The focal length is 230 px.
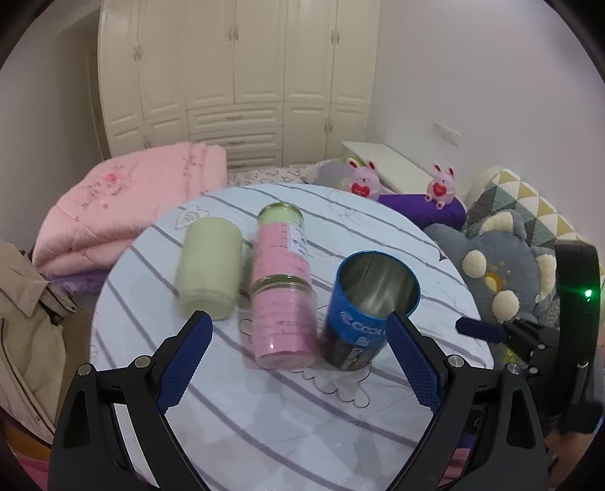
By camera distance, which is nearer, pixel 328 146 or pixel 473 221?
pixel 473 221

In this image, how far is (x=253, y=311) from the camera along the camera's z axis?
0.217 metres

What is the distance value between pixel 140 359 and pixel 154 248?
316mm

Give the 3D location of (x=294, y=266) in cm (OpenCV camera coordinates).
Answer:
(-0.2, 1.8, 23.8)

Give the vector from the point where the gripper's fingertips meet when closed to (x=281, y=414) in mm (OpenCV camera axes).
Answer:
(-14, 117, 43)

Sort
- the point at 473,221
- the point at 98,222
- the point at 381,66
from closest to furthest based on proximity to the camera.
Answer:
the point at 98,222 → the point at 473,221 → the point at 381,66

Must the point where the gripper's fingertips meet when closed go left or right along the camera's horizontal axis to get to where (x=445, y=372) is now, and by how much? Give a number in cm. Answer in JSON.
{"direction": "right", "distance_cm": 5.3}

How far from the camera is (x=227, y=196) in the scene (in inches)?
17.58

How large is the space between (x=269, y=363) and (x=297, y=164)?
2029mm

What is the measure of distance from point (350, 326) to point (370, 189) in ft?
1.935

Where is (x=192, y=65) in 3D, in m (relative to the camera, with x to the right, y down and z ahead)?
(-0.804, -1.414, 1.240)

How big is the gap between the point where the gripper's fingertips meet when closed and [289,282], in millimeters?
91

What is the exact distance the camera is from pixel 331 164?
1337 mm

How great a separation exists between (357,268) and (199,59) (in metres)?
1.963

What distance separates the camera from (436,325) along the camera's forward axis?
0.244m

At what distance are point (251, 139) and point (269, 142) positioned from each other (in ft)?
0.502

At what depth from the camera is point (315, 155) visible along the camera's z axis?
200.4 centimetres

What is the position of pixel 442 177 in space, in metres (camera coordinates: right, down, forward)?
(0.548, -0.268, 0.723)

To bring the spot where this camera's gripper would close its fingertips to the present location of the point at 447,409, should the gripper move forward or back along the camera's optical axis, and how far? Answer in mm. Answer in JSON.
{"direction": "back", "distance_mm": 85}

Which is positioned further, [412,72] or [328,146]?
[328,146]

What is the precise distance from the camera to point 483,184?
711 mm

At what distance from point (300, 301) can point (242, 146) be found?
1.900 m

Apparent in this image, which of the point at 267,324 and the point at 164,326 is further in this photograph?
the point at 164,326

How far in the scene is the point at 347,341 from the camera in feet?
0.555

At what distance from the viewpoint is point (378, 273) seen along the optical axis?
191 millimetres

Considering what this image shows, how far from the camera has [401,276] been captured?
176mm

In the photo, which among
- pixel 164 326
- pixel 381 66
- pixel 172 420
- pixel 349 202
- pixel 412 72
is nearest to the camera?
pixel 172 420
